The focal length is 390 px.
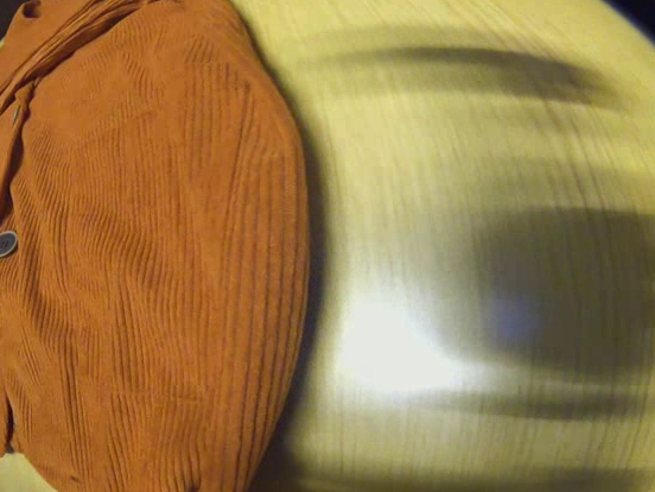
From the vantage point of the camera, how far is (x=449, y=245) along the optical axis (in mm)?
111

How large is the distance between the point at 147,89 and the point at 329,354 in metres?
0.156

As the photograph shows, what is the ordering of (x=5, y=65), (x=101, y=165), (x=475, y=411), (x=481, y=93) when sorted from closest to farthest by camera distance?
1. (x=475, y=411)
2. (x=481, y=93)
3. (x=101, y=165)
4. (x=5, y=65)

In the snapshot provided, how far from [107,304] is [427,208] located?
0.406 feet

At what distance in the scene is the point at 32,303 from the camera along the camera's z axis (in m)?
0.149

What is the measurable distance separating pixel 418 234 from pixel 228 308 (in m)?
0.063

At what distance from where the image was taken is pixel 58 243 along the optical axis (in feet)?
0.500

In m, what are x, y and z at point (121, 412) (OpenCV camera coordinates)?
(-0.077, 0.072, 0.118)

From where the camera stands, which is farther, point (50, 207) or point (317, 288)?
point (50, 207)

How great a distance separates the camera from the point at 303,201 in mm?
117

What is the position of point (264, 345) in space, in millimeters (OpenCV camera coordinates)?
(-18, 32, 105)

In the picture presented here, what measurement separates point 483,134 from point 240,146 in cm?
8.0

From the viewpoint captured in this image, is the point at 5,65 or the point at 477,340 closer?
the point at 477,340

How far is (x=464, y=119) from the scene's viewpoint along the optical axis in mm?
117

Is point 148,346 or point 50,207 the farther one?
point 50,207

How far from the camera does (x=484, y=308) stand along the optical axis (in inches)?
4.04

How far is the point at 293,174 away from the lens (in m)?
0.117

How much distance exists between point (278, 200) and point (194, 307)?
48 mm

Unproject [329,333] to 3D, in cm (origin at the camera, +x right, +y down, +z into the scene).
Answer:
(0.1, 3.0, 11.5)

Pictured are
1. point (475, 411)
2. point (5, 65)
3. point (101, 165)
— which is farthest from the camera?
point (5, 65)

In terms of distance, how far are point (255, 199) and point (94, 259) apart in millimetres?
83

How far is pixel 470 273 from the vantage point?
0.106 m

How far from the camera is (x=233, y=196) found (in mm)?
117
